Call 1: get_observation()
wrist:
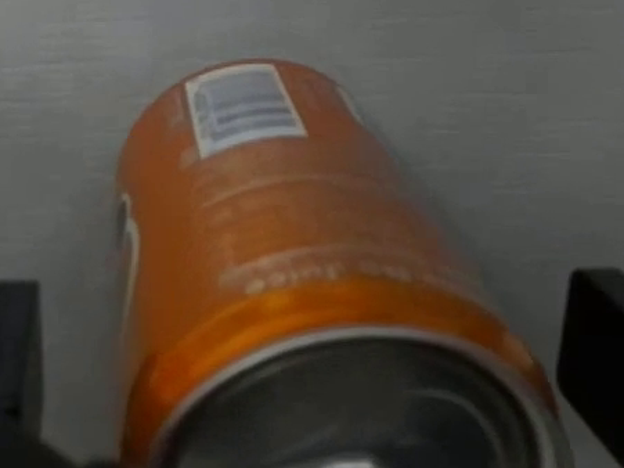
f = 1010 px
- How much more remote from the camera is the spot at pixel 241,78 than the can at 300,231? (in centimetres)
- Roughly 5.0 cm
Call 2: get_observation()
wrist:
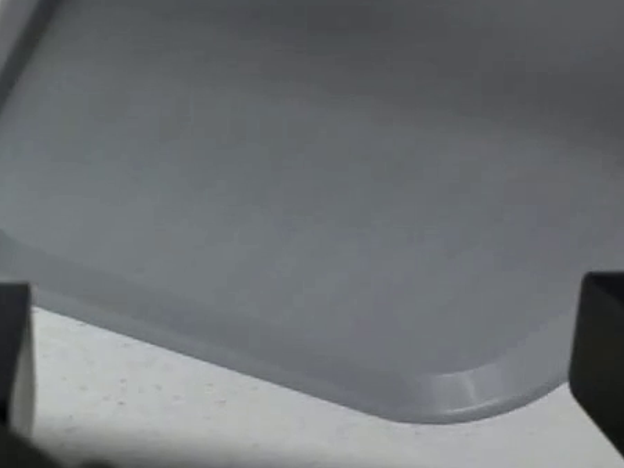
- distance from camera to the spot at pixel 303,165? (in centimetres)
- Roughly 39.2 cm
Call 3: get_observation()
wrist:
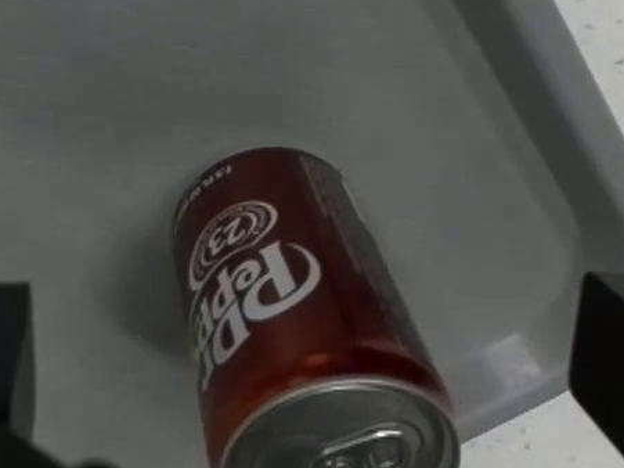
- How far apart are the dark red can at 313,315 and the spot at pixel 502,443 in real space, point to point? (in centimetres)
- Roughly 18.0 cm
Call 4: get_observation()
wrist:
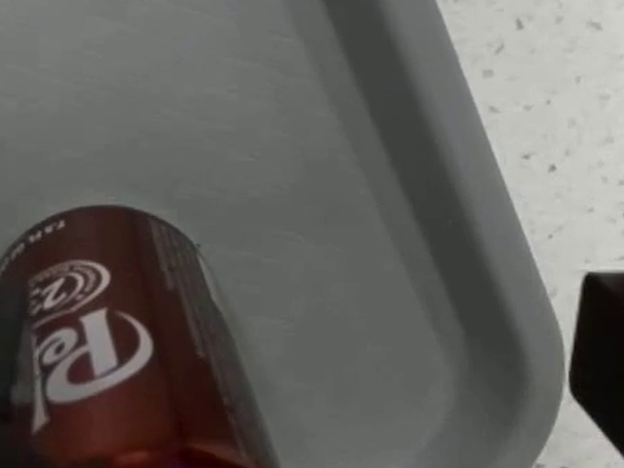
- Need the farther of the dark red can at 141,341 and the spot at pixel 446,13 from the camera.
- The spot at pixel 446,13
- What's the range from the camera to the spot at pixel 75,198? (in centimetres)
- Roughly 23.9 cm
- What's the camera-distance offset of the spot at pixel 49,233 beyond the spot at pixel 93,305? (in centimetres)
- Roughly 3.1 cm
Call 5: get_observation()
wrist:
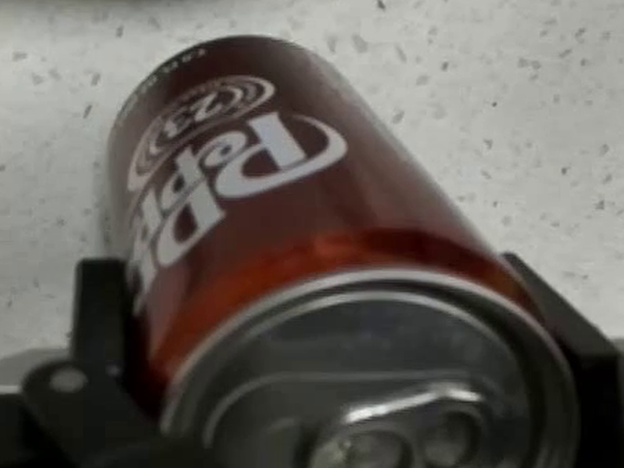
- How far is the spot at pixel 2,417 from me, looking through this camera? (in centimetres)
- Roughly 11.9 cm
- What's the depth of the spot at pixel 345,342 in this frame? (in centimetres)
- Roughly 13.3 cm
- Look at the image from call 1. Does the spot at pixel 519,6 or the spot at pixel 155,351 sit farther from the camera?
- The spot at pixel 519,6
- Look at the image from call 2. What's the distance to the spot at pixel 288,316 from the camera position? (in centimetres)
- Roughly 46.0 cm
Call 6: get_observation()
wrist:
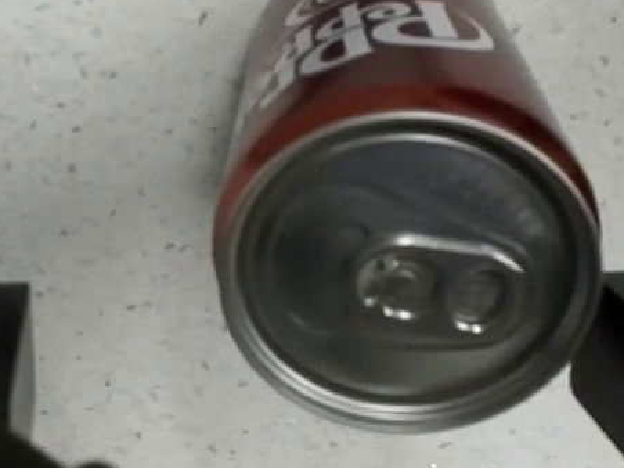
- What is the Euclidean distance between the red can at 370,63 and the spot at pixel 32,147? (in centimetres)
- Roughly 12.4 cm
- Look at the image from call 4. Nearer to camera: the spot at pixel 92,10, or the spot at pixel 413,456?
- The spot at pixel 92,10
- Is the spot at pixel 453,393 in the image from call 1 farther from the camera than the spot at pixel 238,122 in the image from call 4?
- Nope
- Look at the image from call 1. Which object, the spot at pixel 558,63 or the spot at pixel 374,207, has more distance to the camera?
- The spot at pixel 558,63
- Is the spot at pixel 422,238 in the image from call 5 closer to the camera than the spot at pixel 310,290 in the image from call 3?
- Yep
